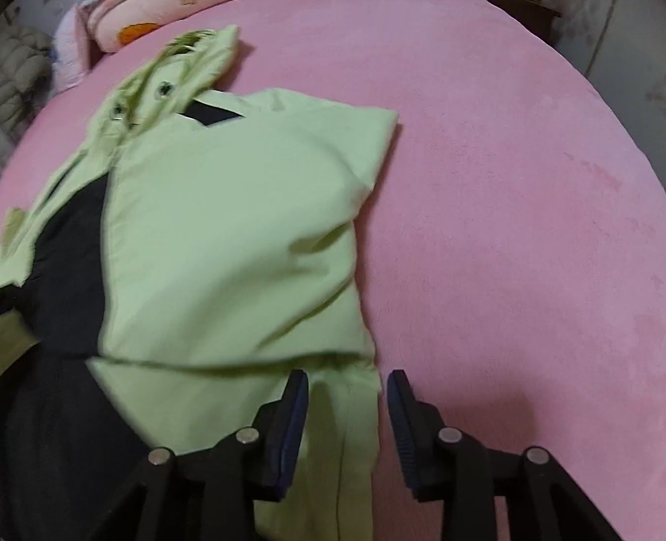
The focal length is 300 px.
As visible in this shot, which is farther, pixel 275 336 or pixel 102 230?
pixel 102 230

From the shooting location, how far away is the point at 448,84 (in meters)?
0.25

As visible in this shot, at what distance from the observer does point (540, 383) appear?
0.410ft

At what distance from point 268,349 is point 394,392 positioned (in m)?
0.07

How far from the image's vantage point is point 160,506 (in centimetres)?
4.4

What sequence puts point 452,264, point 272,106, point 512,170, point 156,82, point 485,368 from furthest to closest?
point 156,82
point 272,106
point 512,170
point 452,264
point 485,368

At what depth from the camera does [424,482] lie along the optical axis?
5.9 cm

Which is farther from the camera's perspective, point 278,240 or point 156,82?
point 156,82

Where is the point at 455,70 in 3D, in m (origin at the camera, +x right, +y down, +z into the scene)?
(0.132, -0.229, 0.262)

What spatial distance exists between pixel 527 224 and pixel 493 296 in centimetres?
6.3

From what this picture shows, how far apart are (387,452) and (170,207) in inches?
8.43

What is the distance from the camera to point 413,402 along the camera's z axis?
0.296 feet

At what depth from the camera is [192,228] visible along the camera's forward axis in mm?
183

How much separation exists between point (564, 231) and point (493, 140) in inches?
3.73

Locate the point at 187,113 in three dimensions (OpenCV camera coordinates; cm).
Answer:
(-15.5, -17.0, 26.1)

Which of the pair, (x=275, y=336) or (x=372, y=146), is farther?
(x=372, y=146)

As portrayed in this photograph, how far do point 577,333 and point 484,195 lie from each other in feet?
0.36

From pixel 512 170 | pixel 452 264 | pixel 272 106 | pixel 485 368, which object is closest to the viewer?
pixel 485 368

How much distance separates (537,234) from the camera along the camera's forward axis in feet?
0.54

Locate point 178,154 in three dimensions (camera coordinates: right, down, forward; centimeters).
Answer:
(-13.7, -10.5, 22.8)

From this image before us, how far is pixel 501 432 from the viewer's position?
119 millimetres

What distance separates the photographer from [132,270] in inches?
7.13

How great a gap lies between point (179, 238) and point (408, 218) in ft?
0.49
